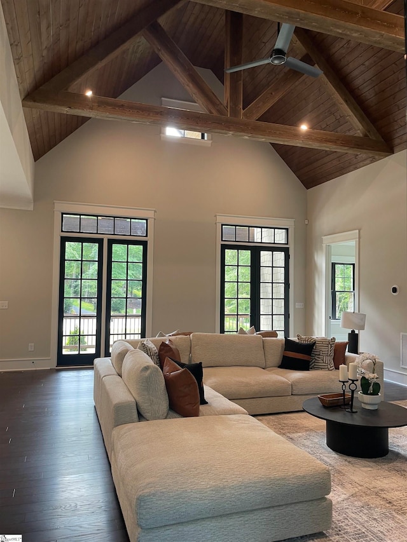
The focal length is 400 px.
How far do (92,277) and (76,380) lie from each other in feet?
6.26

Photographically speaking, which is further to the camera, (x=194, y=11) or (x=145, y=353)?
(x=194, y=11)

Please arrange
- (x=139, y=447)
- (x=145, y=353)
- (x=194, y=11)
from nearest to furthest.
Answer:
(x=139, y=447)
(x=145, y=353)
(x=194, y=11)

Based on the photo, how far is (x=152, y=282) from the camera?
24.0 feet

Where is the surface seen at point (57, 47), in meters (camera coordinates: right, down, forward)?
(-1.58, -2.42, 4.32)

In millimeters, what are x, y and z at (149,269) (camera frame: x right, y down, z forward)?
(-999, -35, 7328)

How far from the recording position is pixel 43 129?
584cm

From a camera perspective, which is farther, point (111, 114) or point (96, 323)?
point (96, 323)

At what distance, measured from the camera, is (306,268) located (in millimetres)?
8461

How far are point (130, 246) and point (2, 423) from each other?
395 centimetres

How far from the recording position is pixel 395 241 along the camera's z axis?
6215 mm

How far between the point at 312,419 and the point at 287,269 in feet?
14.9

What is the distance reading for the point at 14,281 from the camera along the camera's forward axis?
657 cm

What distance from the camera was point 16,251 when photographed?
6.59 meters

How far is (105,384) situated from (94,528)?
120 cm

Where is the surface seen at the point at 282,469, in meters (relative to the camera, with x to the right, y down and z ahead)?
(0.41, 1.05, 2.10)

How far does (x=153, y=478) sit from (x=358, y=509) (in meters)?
1.37

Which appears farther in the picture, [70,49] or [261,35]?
[261,35]

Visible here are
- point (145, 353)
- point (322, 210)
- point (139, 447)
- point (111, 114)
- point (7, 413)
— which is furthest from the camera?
point (322, 210)

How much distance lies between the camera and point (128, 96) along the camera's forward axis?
23.9 ft

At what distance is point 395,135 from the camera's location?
6121 millimetres

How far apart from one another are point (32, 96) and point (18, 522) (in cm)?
418

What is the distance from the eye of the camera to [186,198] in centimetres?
763
